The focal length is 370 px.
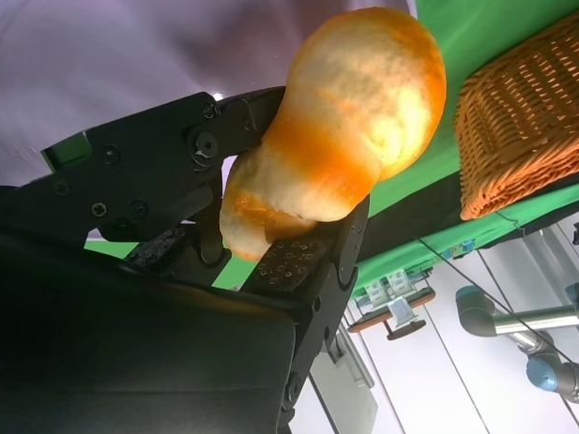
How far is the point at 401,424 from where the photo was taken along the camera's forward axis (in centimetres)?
177.8

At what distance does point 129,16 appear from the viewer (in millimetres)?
118

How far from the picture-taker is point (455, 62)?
9.34 inches

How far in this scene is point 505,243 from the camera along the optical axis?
1.692 m

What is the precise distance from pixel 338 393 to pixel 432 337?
886 mm

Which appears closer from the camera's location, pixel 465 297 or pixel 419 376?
pixel 465 297

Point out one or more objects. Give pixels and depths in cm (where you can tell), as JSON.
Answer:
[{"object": "bread", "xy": [352, 108]}, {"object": "plate", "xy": [132, 52], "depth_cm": 13.1}]

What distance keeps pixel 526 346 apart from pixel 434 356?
49.1cm

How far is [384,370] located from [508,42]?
1858 millimetres

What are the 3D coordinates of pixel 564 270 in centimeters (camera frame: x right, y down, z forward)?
(107.2, 20.9, 138.3)

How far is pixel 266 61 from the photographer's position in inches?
6.40

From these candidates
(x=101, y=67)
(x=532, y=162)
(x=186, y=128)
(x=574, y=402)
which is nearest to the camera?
(x=186, y=128)

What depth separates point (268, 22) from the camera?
0.471 ft

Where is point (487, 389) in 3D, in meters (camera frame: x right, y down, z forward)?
(0.950, 0.829, 1.707)

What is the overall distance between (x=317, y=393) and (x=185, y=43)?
111.9cm

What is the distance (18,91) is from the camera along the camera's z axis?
0.125 meters

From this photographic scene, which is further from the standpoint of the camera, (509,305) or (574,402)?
(509,305)

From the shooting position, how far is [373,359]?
6.101 feet
